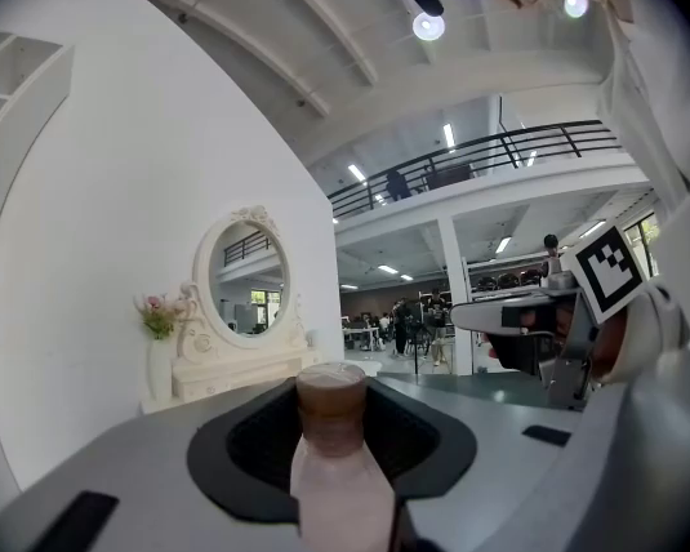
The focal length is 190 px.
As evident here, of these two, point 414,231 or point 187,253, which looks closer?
point 187,253

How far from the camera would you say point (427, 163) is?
3.27 m

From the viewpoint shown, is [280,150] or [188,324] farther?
[280,150]

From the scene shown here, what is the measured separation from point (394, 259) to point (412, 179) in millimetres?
2157

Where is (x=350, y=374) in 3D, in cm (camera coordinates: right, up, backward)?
(0.3, -4.9, -9.0)

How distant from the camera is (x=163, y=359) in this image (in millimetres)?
460

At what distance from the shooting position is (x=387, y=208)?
3.24m

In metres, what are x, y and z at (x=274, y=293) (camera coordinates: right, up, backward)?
(-0.381, -0.093, -1.000)

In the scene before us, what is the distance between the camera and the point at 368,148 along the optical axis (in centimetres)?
440.1

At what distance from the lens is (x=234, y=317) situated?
0.77m

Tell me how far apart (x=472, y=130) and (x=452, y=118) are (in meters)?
0.68

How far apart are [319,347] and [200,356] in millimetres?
692

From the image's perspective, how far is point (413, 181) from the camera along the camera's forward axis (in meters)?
3.37

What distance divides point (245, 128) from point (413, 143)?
15.407 feet

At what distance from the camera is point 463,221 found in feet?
10.26

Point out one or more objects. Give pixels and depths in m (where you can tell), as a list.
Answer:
- table [225,373]: 0.584 m
- small pale pink bottle [339,476]

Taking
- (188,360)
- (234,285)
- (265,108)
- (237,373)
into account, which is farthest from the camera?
(265,108)

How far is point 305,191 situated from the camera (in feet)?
4.53
